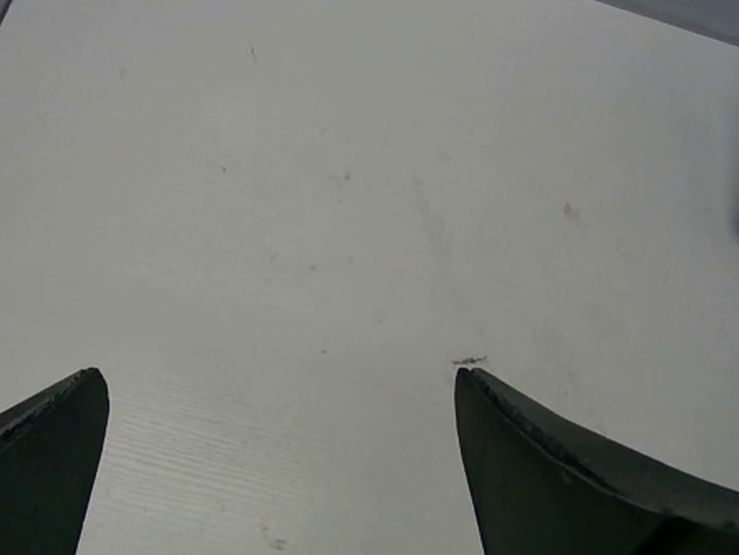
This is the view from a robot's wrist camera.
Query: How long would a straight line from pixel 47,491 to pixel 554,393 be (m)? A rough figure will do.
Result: My estimate is 0.43 metres.
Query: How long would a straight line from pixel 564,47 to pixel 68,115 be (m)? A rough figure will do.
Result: My estimate is 0.45 metres.
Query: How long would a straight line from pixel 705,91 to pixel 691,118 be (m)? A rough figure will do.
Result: My estimate is 0.04 metres.
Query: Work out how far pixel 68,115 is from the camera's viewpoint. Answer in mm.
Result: The depth is 465 millimetres.
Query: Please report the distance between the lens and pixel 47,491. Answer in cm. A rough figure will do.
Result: 11 centimetres or so.
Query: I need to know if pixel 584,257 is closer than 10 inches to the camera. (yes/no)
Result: no
